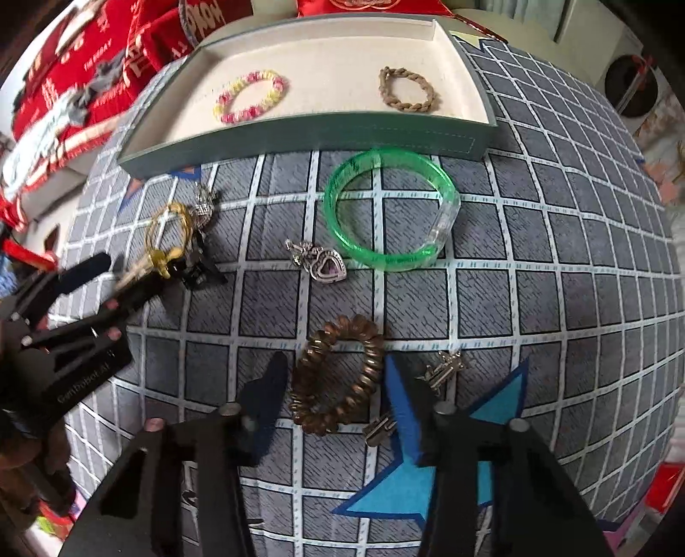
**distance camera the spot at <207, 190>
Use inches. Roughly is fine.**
6 inches

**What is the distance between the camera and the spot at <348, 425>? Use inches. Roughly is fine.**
5 inches

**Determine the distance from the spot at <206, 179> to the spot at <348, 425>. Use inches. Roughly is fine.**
7 inches

